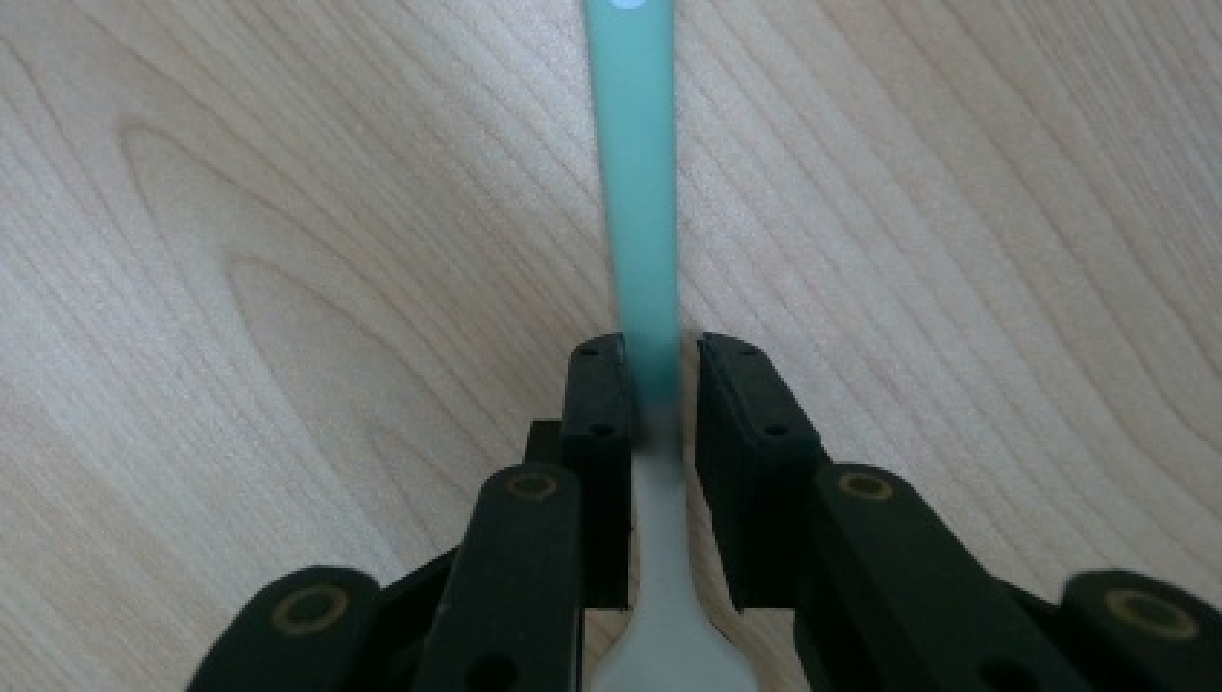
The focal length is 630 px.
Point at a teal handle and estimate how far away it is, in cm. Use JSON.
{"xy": [638, 200], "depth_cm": 9.0}
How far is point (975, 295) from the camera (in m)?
0.113
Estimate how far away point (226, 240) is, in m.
0.113
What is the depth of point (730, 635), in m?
0.103
